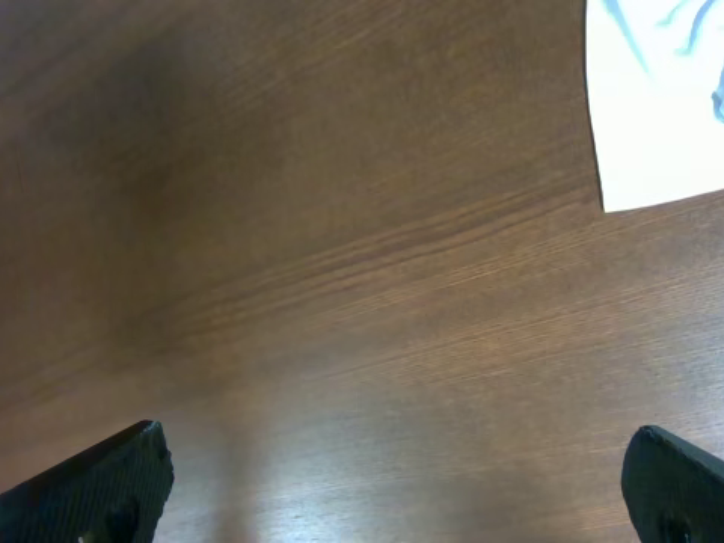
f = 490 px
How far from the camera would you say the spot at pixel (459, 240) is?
Around 0.373 meters.
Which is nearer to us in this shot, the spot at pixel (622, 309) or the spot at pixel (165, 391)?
The spot at pixel (622, 309).
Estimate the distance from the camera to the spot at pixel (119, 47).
Around 0.472 meters.
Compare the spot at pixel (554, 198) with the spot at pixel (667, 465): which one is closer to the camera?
The spot at pixel (667, 465).
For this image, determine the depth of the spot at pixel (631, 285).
Around 0.330 meters.
